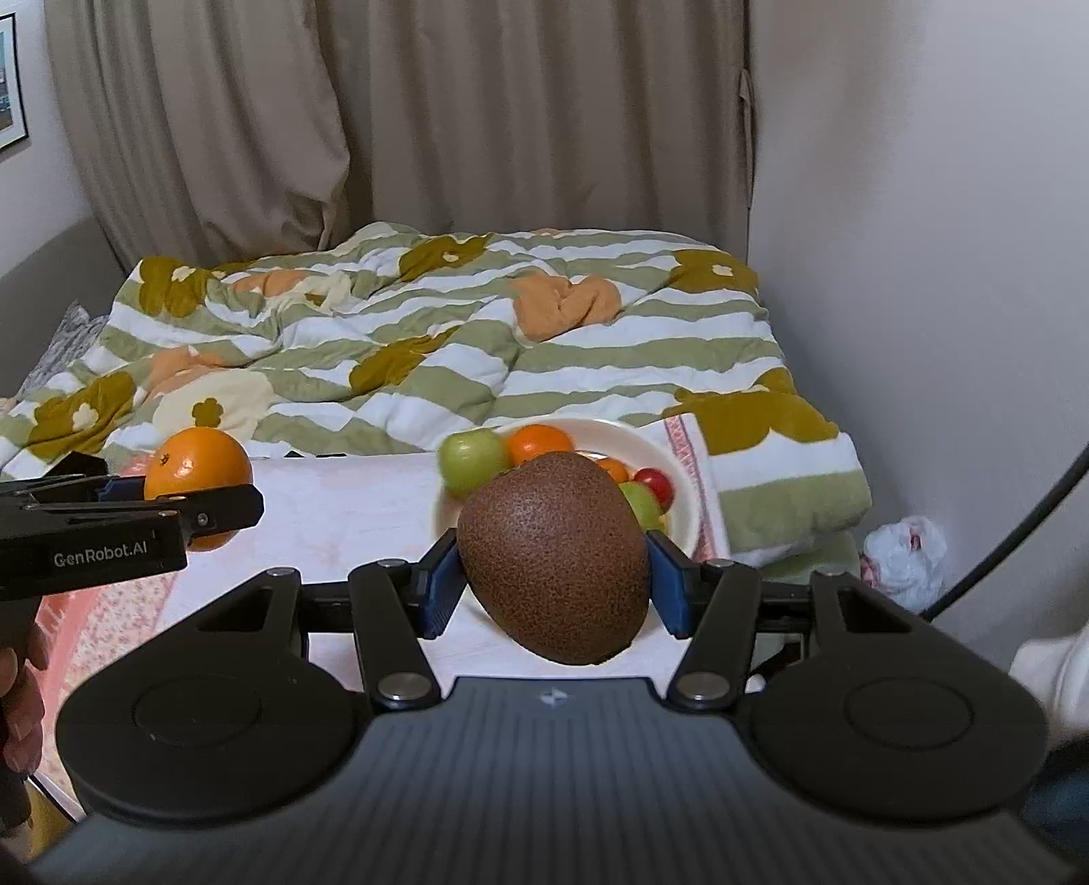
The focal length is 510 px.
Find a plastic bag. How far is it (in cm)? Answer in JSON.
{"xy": [906, 552], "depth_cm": 60.9}
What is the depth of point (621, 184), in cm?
135.9
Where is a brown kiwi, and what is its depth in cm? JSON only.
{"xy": [555, 559], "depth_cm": 11.3}
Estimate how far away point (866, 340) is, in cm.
78.3
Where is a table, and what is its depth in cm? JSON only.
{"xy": [354, 504], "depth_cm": 42.2}
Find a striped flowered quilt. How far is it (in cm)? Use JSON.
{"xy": [443, 341], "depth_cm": 91.0}
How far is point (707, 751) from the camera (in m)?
0.045
